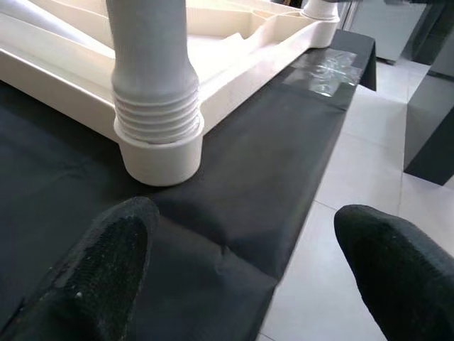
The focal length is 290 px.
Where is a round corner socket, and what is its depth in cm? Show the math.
Pixel: (169, 163)
Endpoints: (121, 153), (201, 148)
Size in pixels = sqrt((201 - 121)^2 + (153 - 148)^2) = 80 px
Actual size: about 4.9 cm
Depth = focal length * actual size / size in pixels = 290 * 4.9 / 80 = 17.8 cm
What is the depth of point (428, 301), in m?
0.06
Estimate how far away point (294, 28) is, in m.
0.41
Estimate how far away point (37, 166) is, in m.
0.19
